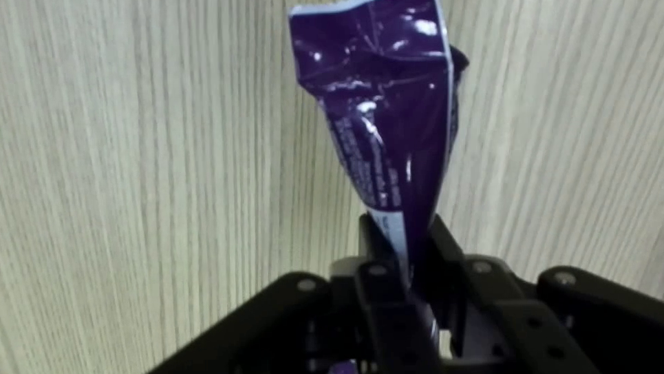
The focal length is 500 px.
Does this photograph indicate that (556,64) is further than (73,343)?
No

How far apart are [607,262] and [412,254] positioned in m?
0.152

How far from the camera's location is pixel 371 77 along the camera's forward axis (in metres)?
0.137

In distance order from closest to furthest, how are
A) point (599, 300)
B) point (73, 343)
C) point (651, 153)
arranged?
point (599, 300) → point (651, 153) → point (73, 343)

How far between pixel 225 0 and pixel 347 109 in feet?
0.300

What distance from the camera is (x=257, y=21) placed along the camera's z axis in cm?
20.1

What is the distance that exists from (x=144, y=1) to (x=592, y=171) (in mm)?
206

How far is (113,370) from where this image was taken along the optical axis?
0.271m

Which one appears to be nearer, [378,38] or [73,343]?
[378,38]

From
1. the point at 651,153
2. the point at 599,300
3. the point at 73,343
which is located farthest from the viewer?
the point at 73,343

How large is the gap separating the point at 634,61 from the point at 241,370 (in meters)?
0.205

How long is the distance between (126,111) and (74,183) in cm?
4.4

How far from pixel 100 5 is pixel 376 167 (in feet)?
0.436

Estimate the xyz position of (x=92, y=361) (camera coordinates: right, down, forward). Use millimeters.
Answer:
(-131, 95, 268)

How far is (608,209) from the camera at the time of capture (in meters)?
0.243

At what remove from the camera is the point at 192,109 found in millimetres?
214

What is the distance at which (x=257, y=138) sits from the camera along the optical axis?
22.0 centimetres

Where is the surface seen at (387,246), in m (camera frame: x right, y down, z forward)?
(0.016, 0.018, 0.151)

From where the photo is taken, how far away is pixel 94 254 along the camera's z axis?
0.240m

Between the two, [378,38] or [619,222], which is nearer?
[378,38]

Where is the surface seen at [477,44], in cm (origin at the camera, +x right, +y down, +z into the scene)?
(5.9, -5.8, 20.9)

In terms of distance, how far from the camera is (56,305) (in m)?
0.252

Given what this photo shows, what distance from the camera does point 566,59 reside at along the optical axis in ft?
0.700
